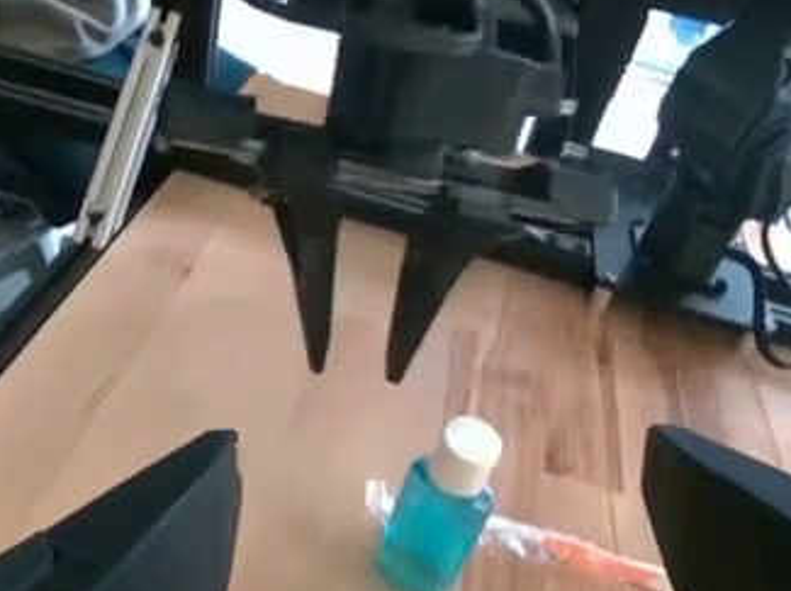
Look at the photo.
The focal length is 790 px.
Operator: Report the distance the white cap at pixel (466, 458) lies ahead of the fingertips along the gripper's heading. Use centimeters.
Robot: Around 15.4 centimeters forward.
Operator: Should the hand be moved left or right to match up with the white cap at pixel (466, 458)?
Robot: For the white cap at pixel (466, 458), it's right.
